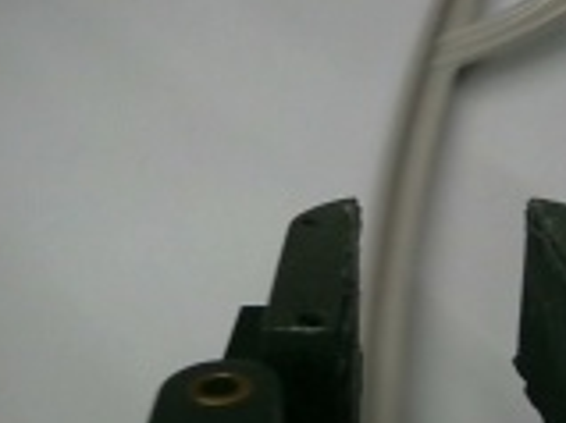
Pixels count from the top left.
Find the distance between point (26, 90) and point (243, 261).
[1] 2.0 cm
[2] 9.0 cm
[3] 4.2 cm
[2]
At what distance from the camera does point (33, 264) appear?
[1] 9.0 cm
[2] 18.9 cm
[2]
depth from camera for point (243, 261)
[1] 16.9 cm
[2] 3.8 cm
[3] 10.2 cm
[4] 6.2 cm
[1]
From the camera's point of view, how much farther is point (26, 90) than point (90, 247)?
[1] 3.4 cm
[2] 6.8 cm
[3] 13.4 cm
[1]
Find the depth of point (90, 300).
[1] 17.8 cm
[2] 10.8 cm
[1]
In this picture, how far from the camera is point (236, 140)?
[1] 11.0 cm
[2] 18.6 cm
[2]
